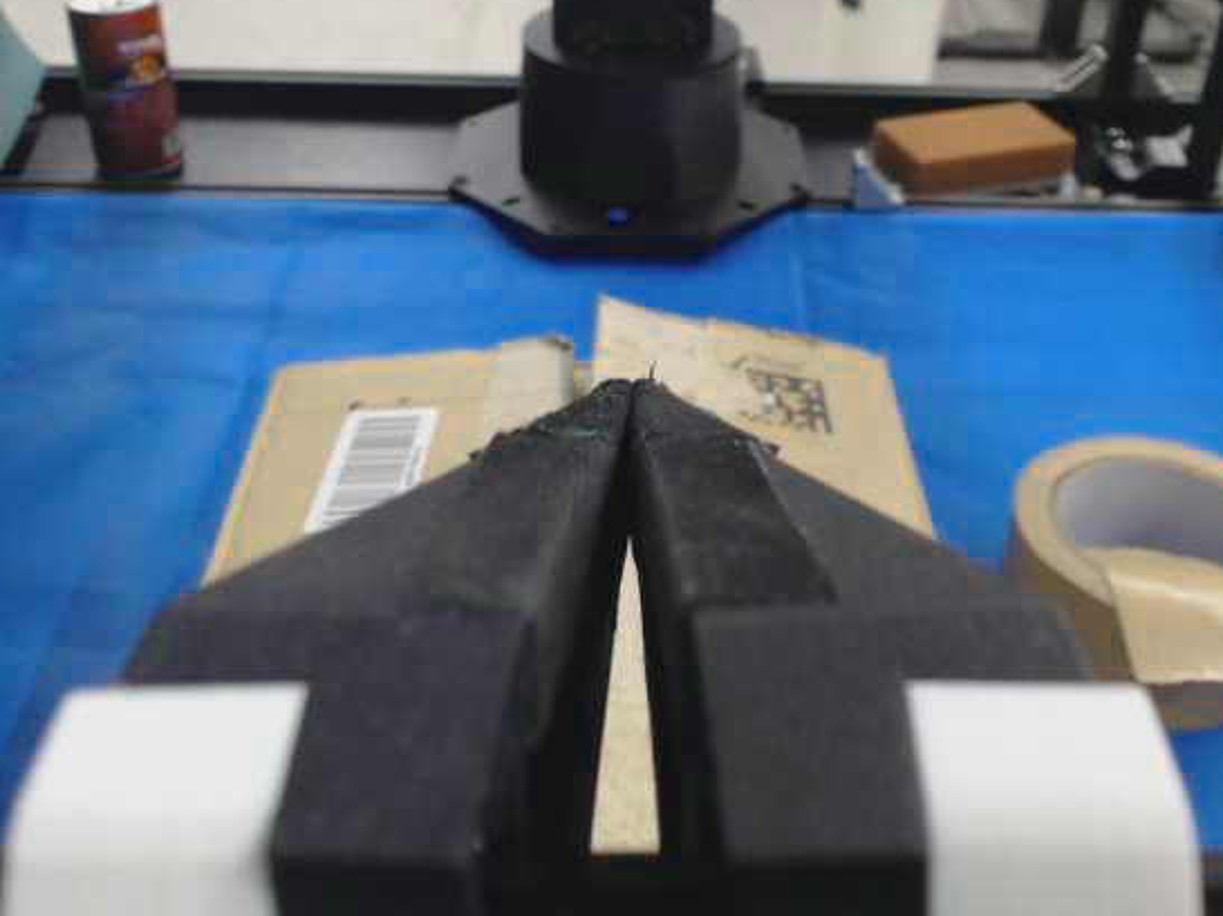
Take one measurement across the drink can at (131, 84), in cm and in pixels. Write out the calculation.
Real size ~ 5.2 cm
Opposite edges: (81, 92), (172, 79)
Size in the image = sqrt((172 - 81)**2 + (92 - 79)**2) = 92 px
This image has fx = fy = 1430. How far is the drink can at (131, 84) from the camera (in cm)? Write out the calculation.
Depth = focal length * real size / size in the image = 1430 * 5.2 / 92 = 80.8 cm
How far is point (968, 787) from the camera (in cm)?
6.2
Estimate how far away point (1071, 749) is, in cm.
6.4
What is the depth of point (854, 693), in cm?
6.7
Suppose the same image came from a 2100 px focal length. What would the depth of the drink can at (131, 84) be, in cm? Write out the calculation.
Depth = focal length * real size / size in the image = 2100 * 5.2 / 92 = 118.7 cm
